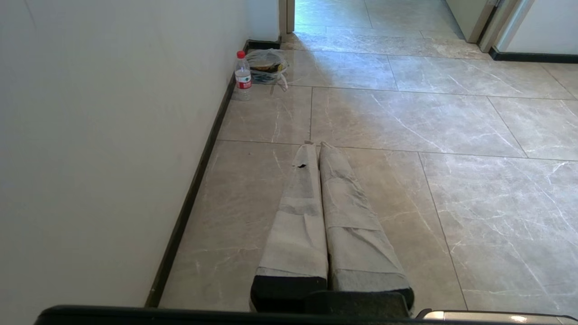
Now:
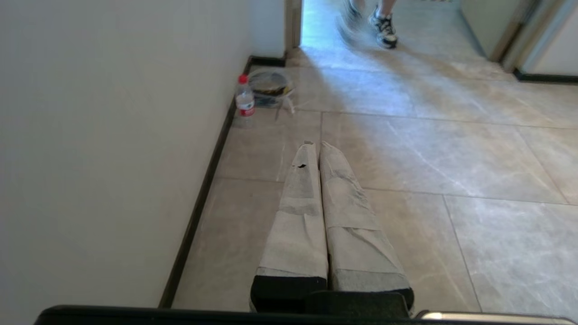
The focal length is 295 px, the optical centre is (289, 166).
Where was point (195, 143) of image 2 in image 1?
[200, 104]
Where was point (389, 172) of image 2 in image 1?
[372, 134]
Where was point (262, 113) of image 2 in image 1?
[259, 88]
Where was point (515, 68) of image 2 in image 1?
[490, 48]
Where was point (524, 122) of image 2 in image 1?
[496, 93]
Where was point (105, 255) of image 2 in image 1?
[133, 170]
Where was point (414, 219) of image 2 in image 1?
[392, 170]
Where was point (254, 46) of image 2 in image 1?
[250, 31]
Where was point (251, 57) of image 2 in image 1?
[248, 40]
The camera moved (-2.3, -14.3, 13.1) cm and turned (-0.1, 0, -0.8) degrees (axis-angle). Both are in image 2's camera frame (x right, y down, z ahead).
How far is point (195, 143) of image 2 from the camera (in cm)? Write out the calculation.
In image 1: (200, 104)
Lens distortion: small
With the camera's turn undone = (200, 104) rotated by (0.1, 0, 0.8) degrees = (201, 102)
Disparity in y = 102 - 143 = -41 px
Pixels from centre = 102 - 166 = -64 px
Depth = (focal length × move down - pixels from centre × move ahead) / disparity = (295 × (-14.3) - (-64) × 13.1) / (-41) = (-4218.5 - (-838.4)) / (-41) = -3380.1 / (-41) = 82.4 cm
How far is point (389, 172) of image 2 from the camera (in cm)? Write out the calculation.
In image 1: (372, 134)
Lens distortion: small
With the camera's turn undone = (372, 134) rotated by (0.1, 0, 0.8) degrees = (372, 135)
Disparity in y = 135 - 172 = -37 px
Pixels from centre = 135 - 166 = -31 px
Depth = (focal length × move down - pixels from centre × move ahead) / disparity = (295 × (-14.3) - (-31) × 13.1) / (-37) = (-4218.5 - (-406.1)) / (-37) = -3812.4 / (-37) = 103.0 cm
